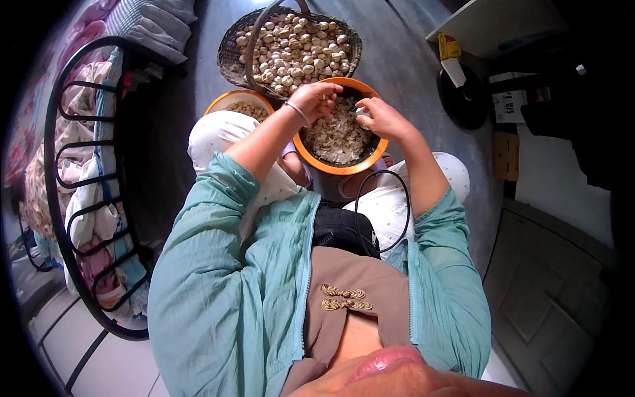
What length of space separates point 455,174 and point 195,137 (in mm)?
542

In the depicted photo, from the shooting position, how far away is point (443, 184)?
0.338 metres

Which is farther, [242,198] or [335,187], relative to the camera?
[335,187]

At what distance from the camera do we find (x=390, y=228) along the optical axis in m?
0.426

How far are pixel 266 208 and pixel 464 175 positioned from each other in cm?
43.3

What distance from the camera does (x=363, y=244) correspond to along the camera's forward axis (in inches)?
14.28

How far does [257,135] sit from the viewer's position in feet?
1.103

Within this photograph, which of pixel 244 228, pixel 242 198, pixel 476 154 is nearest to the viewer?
pixel 242 198

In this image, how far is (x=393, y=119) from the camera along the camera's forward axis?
0.332 meters

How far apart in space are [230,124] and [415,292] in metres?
0.425

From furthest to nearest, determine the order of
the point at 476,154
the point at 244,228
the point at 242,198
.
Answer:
1. the point at 476,154
2. the point at 244,228
3. the point at 242,198

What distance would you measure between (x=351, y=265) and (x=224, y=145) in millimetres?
303

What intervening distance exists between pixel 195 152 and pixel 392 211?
1.401 feet

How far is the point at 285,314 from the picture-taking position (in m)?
0.169

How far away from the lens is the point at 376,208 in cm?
44.6

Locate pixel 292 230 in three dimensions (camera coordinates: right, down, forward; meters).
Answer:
(-0.034, 0.036, 0.280)

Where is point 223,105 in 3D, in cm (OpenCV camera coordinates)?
(-35.4, -38.1, 65.2)

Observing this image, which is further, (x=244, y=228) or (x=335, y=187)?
(x=335, y=187)

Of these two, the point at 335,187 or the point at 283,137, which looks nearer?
the point at 283,137

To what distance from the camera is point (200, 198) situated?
0.271 metres

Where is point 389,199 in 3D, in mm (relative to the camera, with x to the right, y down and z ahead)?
(162, -12, 433)

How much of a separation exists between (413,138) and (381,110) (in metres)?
0.083

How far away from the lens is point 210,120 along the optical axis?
1.088 ft
